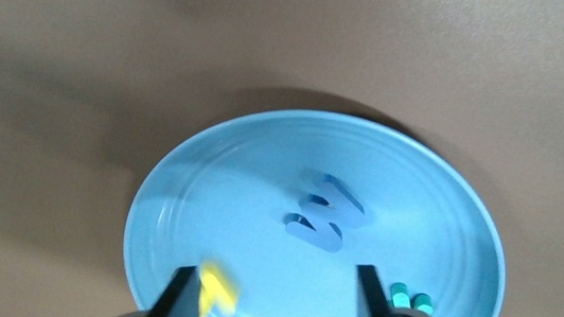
Prompt: How much must you move, and which ways, to put your fingers on the blue plate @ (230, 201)?
1: 2.9 centimeters right, 1.5 centimeters up and 6.0 centimeters forward
2: 2.9 centimeters left, 1.5 centimeters up and 6.0 centimeters forward
Response: 2

